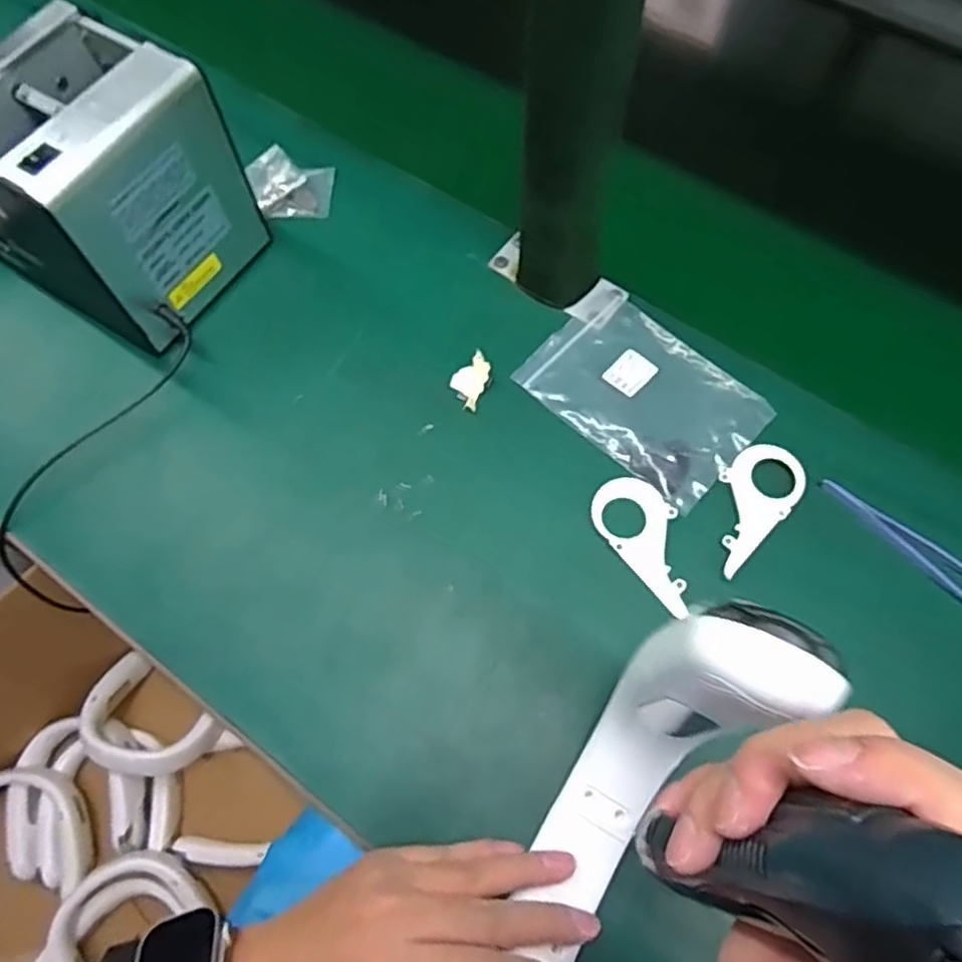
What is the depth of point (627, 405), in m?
0.475
